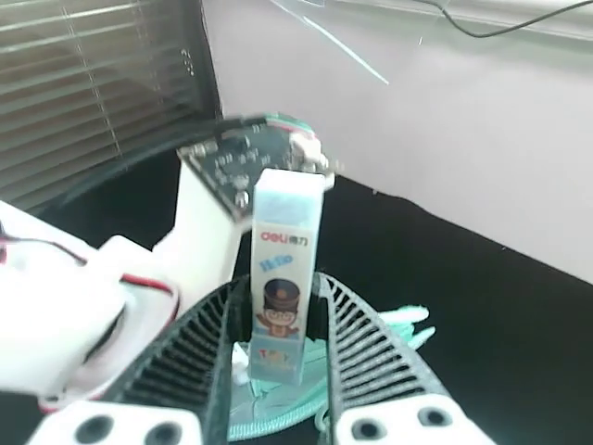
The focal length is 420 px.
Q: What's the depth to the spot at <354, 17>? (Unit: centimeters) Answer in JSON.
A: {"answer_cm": 46.3}
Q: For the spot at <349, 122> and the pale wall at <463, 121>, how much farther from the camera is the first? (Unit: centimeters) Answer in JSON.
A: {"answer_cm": 11.4}
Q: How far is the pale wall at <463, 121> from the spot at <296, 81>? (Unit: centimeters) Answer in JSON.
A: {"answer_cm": 24.2}
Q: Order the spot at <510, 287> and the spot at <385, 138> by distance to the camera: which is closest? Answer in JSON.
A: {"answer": "spot at <510, 287>"}
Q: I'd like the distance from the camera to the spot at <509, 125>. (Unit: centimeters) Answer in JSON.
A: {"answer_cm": 41.3}
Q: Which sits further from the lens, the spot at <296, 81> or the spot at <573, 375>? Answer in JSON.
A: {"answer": "spot at <296, 81>"}
